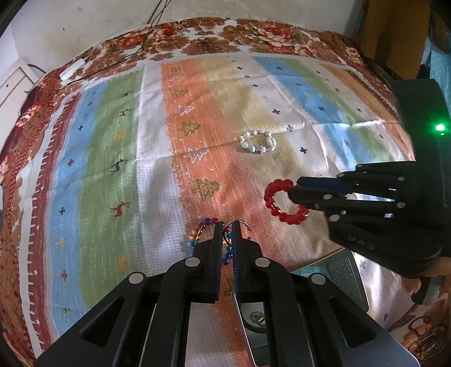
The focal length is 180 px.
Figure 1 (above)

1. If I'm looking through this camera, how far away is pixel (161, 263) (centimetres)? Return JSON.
{"value_cm": 20.5}
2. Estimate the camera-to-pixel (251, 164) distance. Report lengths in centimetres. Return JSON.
{"value_cm": 29.3}
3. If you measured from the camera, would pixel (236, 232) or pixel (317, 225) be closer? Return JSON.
{"value": "pixel (236, 232)"}
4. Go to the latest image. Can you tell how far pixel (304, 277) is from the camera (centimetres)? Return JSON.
{"value_cm": 6.8}
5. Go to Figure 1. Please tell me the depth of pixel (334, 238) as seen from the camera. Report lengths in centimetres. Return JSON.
{"value_cm": 9.6}
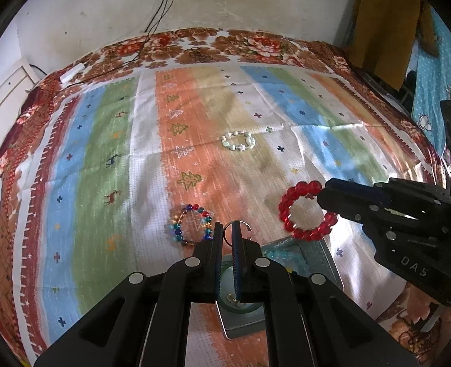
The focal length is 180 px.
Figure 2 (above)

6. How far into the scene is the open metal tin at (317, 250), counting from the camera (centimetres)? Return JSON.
{"value_cm": 19.2}
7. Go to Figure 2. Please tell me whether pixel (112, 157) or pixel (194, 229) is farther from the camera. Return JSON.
{"value": "pixel (112, 157)"}
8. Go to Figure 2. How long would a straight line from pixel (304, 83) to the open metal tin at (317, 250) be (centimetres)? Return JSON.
{"value_cm": 64.7}
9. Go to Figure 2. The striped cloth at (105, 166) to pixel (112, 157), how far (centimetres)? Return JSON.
{"value_cm": 2.4}
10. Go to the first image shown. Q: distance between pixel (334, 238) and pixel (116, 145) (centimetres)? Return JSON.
{"value_cm": 36.4}
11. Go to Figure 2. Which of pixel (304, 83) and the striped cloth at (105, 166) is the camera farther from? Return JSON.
{"value": "pixel (304, 83)"}
